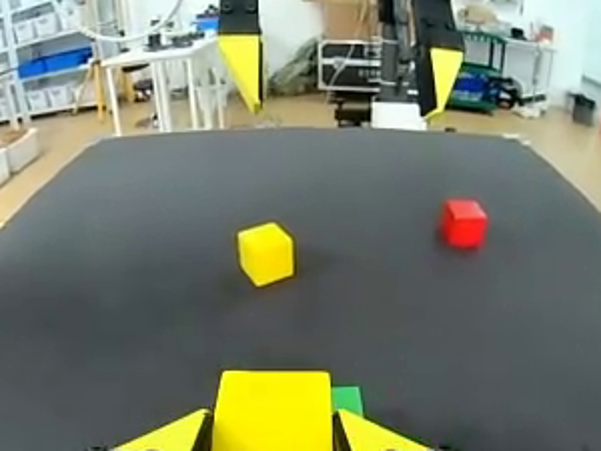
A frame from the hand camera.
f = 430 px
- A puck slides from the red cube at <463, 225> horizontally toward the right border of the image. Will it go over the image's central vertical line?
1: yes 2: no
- 2: no
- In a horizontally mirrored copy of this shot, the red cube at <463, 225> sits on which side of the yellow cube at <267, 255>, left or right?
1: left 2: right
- 1: left
